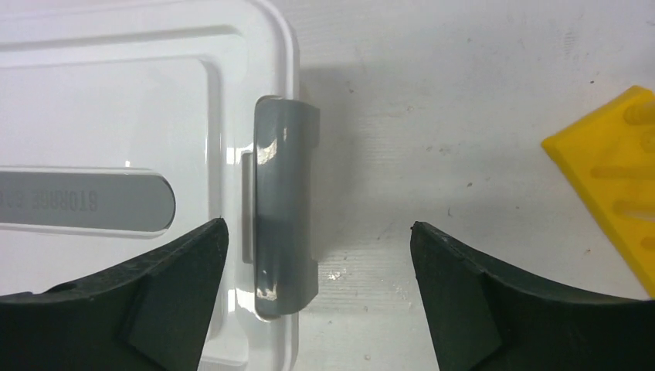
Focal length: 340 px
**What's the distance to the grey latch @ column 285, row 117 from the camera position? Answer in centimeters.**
15.8 centimeters.

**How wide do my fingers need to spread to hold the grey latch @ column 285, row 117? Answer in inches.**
1.0 inches.

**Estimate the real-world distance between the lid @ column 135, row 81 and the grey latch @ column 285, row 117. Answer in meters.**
0.086 meters.

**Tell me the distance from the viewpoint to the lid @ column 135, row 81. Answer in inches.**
6.9 inches.

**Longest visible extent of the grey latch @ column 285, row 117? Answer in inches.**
4.1 inches.

